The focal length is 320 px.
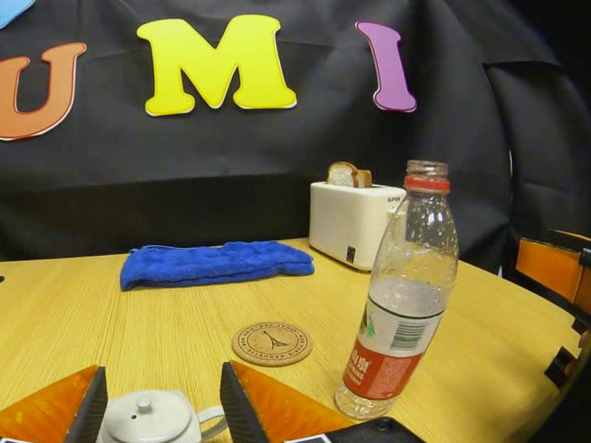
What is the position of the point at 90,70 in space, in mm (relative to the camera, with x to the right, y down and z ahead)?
(-424, -423, 524)

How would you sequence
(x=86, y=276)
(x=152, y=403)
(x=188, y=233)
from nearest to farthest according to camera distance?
(x=152, y=403) → (x=86, y=276) → (x=188, y=233)

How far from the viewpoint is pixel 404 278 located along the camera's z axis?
17.8cm

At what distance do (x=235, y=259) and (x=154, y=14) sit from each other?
696mm

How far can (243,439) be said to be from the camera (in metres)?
0.085

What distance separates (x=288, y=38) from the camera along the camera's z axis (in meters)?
0.648

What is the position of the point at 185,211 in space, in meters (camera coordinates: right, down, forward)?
(-0.231, -0.025, 0.626)

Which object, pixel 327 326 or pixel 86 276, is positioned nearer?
pixel 327 326

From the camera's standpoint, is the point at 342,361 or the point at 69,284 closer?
the point at 342,361

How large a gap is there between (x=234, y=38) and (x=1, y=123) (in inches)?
24.41

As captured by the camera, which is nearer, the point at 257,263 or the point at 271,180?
the point at 257,263

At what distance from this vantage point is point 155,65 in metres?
0.568

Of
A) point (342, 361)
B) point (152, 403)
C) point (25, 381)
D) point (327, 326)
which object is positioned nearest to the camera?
point (152, 403)

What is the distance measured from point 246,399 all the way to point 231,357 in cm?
21.1

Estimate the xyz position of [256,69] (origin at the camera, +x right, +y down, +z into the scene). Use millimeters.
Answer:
(-54, -392, 635)

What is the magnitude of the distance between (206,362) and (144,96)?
611 millimetres

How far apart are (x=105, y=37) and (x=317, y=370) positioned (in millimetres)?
855

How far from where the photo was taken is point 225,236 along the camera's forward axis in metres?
0.673

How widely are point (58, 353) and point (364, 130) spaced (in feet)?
2.546

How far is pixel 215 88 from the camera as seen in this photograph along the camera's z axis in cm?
61.4

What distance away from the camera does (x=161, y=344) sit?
0.295 meters

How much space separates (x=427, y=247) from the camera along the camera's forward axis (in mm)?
174

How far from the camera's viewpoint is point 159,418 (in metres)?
0.120
